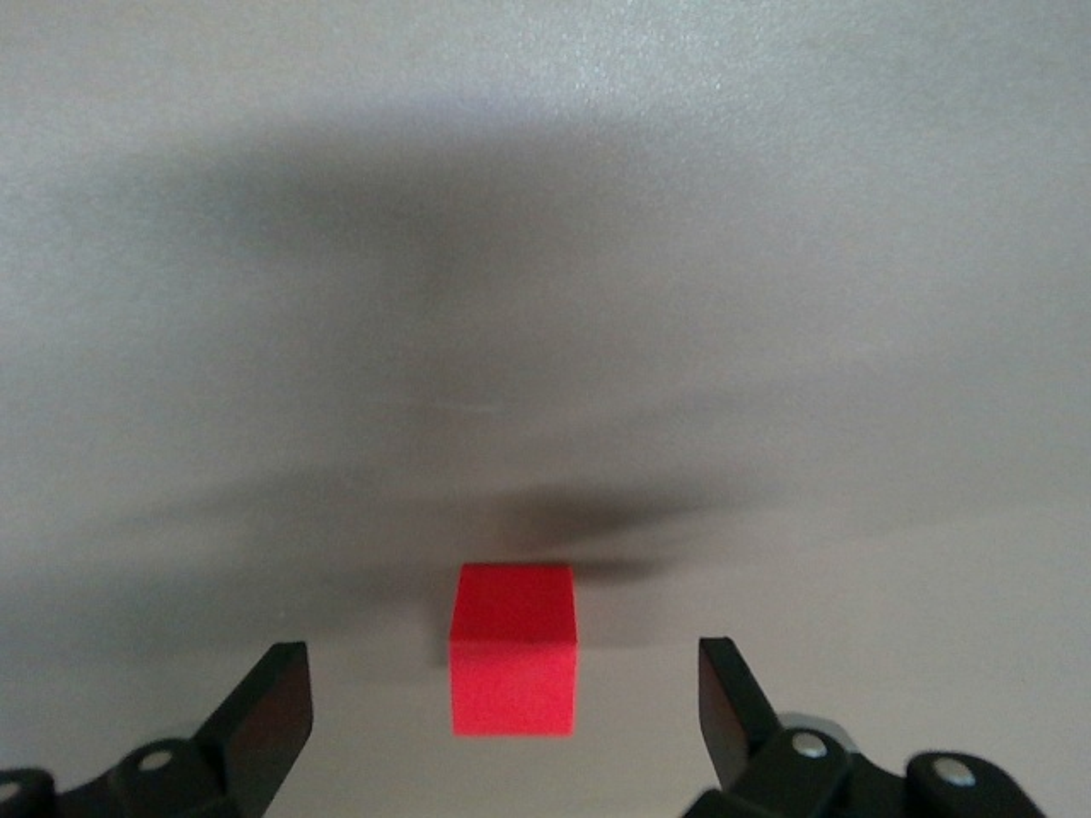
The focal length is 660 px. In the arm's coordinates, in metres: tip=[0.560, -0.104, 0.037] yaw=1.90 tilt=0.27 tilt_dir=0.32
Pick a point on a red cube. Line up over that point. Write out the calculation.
Red cube: pixel (513, 670)
Spot straight below the gripper: (512, 552)
Offset right in the image ≈ 0.001 m
Offset up in the image ≈ -0.015 m
Image right, in the arm's axes = (cos(yaw), sin(yaw)) = (cos(1.90), sin(1.90)) = (-0.323, 0.946)
Image up, in the arm's axes = (-sin(yaw), cos(yaw)) = (-0.946, -0.323)
Move = offset right · image right + offset up · image up = 0.001 · (-0.323, 0.946) + (-0.015) · (-0.946, -0.323) = (0.014, 0.006) m
Goal = tip + move = (0.560, -0.104) + (0.014, 0.006) = (0.574, -0.098) m
Distance to move = √(0.014² + 0.006²) = 0.015 m
Lined up to begin with (within 0.02 m)? 0.015 < 0.02, so yes
